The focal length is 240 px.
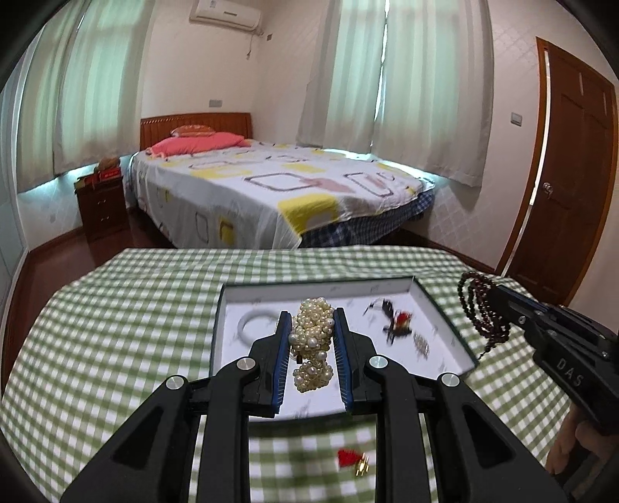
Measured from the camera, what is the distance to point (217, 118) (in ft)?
7.055

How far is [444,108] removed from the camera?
1217mm

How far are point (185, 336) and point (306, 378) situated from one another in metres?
0.252

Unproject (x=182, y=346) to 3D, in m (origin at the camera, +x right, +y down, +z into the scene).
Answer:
(-0.175, 0.117, 0.269)

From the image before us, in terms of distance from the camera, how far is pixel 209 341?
0.286m

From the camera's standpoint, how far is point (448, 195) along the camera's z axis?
1.512 metres

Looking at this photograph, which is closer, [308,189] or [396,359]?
[396,359]

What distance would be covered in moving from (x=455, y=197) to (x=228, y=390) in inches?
72.68

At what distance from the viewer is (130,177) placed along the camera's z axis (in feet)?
5.135

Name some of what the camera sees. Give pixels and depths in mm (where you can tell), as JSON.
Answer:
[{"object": "green checked cloth", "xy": [135, 310], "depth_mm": 304}, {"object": "bunched pearl necklace", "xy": [312, 344]}, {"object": "bed", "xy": [271, 189], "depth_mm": 686}, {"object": "white jade bangle", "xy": [253, 324]}, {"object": "small chain", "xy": [422, 344]}, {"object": "door", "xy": [569, 174]}]

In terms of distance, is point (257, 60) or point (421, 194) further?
point (257, 60)

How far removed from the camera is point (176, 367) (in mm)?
239

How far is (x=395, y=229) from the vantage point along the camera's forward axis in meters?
1.284

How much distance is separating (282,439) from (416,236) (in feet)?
6.056

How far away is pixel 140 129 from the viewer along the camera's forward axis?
1.525 meters

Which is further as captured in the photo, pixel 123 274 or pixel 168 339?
pixel 123 274

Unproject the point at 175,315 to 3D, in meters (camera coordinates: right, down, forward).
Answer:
(-0.209, 0.087, 0.313)

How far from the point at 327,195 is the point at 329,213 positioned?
5.9cm
